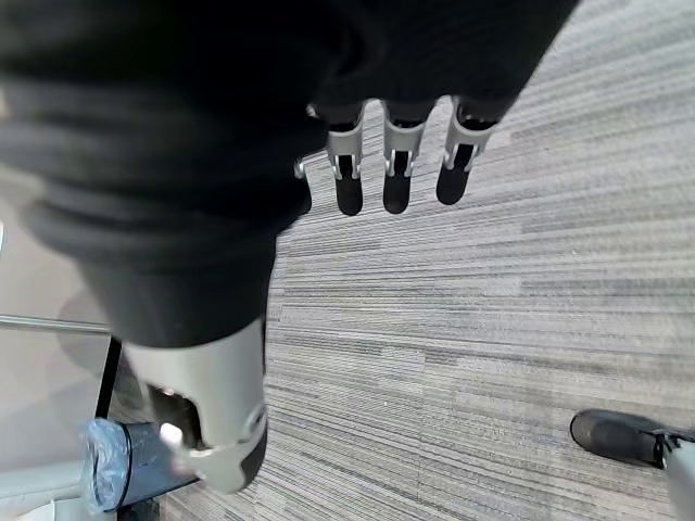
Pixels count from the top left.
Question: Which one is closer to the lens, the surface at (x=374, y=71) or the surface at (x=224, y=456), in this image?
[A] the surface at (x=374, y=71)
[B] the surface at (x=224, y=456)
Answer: [A]

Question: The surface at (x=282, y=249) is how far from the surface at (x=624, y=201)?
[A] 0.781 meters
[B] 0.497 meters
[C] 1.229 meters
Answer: [A]

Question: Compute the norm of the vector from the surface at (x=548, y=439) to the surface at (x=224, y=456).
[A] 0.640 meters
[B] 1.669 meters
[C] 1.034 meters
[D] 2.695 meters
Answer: [A]

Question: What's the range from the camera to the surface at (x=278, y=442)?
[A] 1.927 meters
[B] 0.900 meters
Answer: [B]

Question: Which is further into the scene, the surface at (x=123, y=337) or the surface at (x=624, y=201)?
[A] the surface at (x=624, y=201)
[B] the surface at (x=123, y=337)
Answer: [A]

